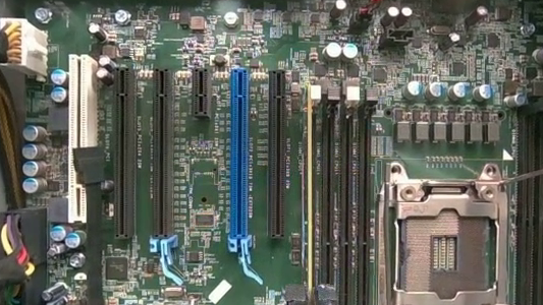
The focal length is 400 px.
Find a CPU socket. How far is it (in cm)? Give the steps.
Location: (441, 228)
Endpoints: (377, 251), (506, 251)
Apparent span = 506 - 377 = 129 px
True span ≈ 7.6 cm
Distance = focal length * true span / apparent span = 400 * 7.6 / 129 = 23.6 cm
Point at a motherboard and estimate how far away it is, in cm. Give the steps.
Location: (289, 141)
Endpoints: (29, 195), (526, 190)
Apparent span = sqrt((526 - 29)^2 + (195 - 190)^2) = 497 px
True span ≈ 27.7 cm
Distance = focal length * true span / apparent span = 400 * 27.7 / 497 = 22.3 cm
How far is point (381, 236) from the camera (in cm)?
22.6
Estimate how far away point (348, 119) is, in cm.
22.1
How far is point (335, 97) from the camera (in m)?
0.206
